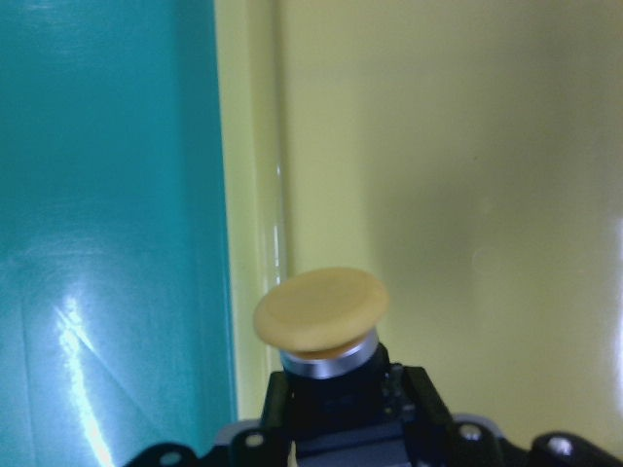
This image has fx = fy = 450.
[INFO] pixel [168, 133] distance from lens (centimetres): 23
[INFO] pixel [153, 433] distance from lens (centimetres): 24
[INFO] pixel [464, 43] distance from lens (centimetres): 23
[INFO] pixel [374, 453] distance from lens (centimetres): 11
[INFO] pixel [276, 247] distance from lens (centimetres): 23
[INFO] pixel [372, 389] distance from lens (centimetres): 13
